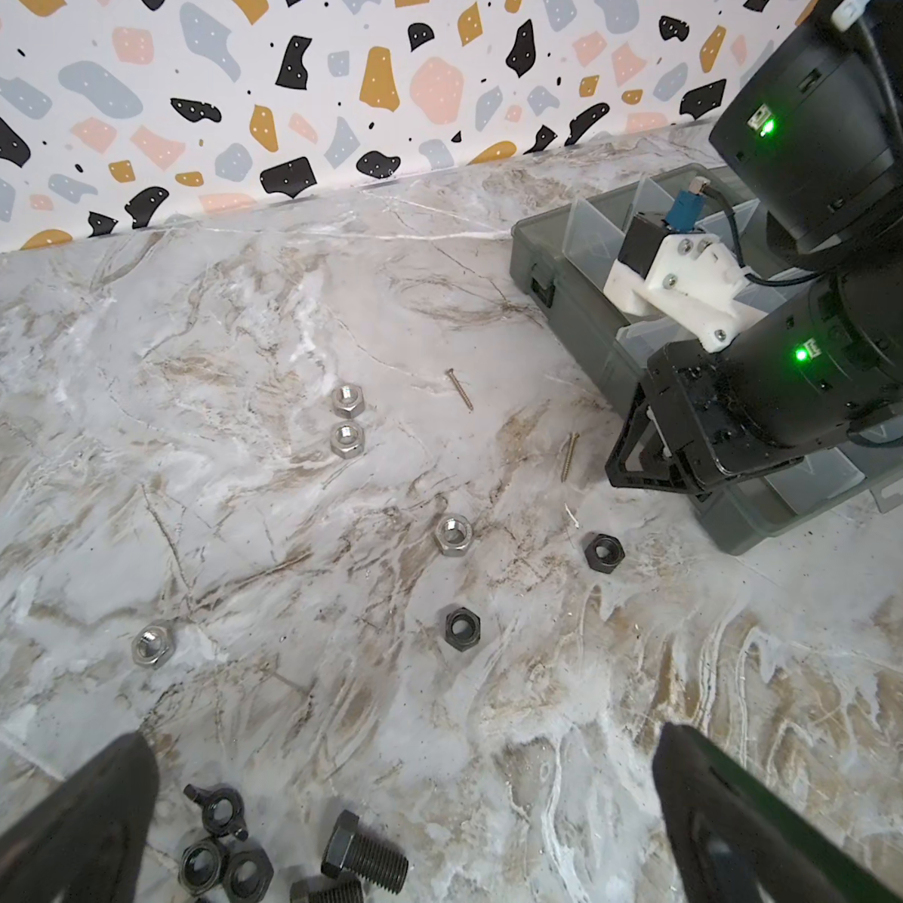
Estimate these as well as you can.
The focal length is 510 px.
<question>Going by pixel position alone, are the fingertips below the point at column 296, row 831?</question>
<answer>No.</answer>
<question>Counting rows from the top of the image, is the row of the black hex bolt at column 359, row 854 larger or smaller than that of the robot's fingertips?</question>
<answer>The row number is larger for the black hex bolt at column 359, row 854.</answer>
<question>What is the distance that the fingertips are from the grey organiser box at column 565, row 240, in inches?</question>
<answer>About 16.6 inches from the grey organiser box at column 565, row 240.</answer>
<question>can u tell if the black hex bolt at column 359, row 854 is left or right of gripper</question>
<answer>Left, judging by the image.</answer>
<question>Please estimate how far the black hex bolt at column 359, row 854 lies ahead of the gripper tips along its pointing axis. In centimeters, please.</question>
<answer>Looks like 8.3 centimeters.</answer>
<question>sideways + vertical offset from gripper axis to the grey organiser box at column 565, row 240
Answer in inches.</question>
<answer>In the gripper's own frame, pointing the fingers straight at the grey organiser box at column 565, row 240 calls for a shift of 5.4 inches to the right and 2.4 inches up.</answer>
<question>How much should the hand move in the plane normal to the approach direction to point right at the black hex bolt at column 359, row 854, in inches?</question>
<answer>The alignment correction needed for the black hex bolt at column 359, row 854 in the gripper's frame is 0.9 inches to the left and 6.9 inches down.</answer>
